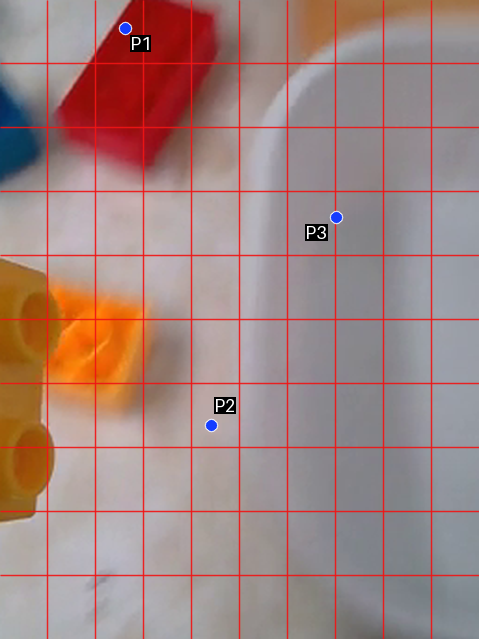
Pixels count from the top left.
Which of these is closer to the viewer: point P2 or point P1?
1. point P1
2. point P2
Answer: 2
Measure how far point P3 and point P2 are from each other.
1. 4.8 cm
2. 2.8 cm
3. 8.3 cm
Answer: 3
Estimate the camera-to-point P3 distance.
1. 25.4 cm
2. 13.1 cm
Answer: 1
